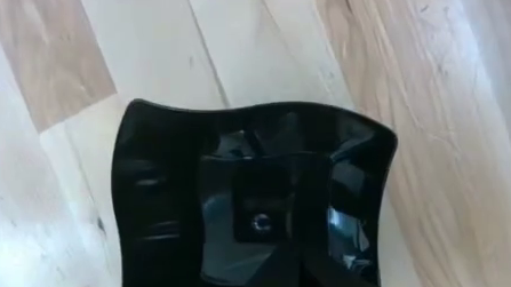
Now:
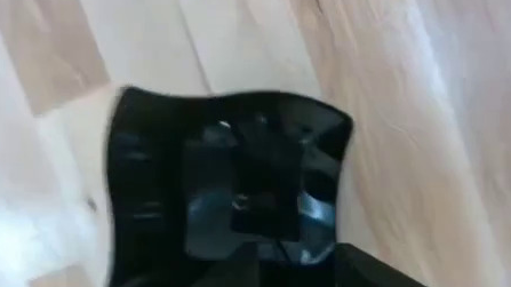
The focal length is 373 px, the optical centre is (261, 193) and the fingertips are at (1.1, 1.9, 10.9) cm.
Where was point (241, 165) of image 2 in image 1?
[261, 179]
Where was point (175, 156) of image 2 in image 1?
[189, 173]
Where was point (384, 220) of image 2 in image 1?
[422, 235]
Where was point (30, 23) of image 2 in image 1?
[30, 29]
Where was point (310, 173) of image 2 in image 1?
[340, 187]
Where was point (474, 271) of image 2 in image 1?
out of view
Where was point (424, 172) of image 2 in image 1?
[469, 183]
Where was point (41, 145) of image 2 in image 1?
[46, 162]
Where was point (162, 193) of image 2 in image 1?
[177, 212]
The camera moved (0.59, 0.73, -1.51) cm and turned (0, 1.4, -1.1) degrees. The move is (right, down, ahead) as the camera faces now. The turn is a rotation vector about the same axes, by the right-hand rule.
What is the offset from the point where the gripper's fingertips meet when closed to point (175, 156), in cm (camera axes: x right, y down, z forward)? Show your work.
In image 1: (189, 173)
Lens distortion: small, but there's too little parallax to triangulate reliably
Depth by eye: about 16.5 cm
Right of the camera = (x - centre x) * depth / focal length = (175 - 261) * 16.5 / 373 = -3.8 cm
Down from the camera = (y - centre y) * depth / focal length = (156 - 193) * 16.5 / 373 = -1.6 cm
Offset = (right, down, depth) - fingertips = (-3.8, -1.6, 16.5) - (1.1, 1.9, 10.9) = (-4.9, -3.5, 5.6) cm
Is that point where the fingertips would close? no
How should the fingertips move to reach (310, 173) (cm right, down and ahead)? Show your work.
In image 1: (340, 187)
Lens distortion: small
With the camera's turn undone = (340, 187) rotated by (0, -1.4, 1.1) degrees = (331, 188)
Parallax in x = 331 - 310 = 21 px
Pixels from centre = 331 - 261 = 70 px
Depth = (focal length * move right - pixels from centre * move ahead) / parallax = (373 * 0.59 - 70 * (-1.51)) / 21 = (220.07 - (-105.7)) / 21 = 325.77 / 21 = 15.5 cm
Right of the camera = (x - centre x) * depth / focal length = (310 - 261) * 15.5 / 373 = 2.0 cm
Down from the camera = (y - centre y) * depth / focal length = (173 - 193) * 15.5 / 373 = -0.8 cm
Offset = (right, down, depth) - fingertips = (2.0, -0.8, 15.5) - (1.1, 1.9, 10.9) = (0.9, -2.7, 4.6) cm
Is that point where the fingertips would close? no
